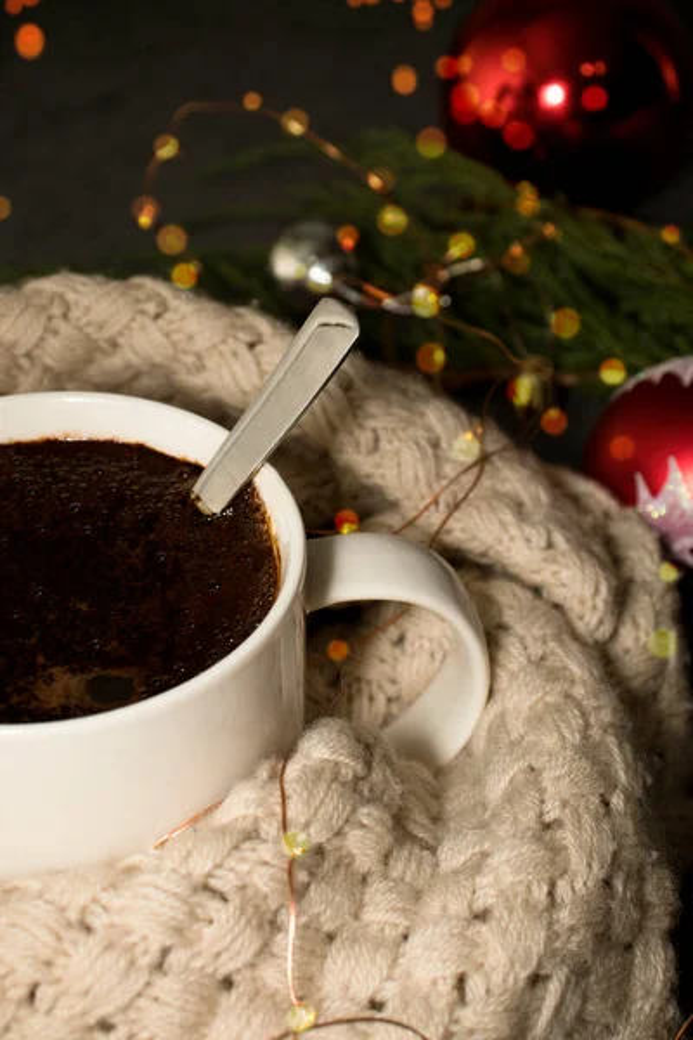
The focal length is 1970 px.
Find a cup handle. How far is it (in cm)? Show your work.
Position in the image: (428, 591)
Opposite edges: (356, 534), (468, 739)
Size in the image = √((468 − 356)² + (739 − 534)²) = 234 px
Physical size ≈ 4.0 cm
Depth = focal length × physical size / size in the image = 1970 × 4.0 / 234 = 33.7 cm
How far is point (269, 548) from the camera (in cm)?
33.4
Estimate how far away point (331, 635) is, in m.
0.39
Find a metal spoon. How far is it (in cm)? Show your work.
Position in the image: (278, 404)
Opposite edges: (201, 512), (345, 307)
Size in the image = √((345 − 201)² + (512 − 307)²) = 251 px
Physical size ≈ 4.3 cm
Depth = focal length × physical size / size in the image = 1970 × 4.3 / 251 = 33.7 cm
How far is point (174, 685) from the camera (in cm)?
31.2
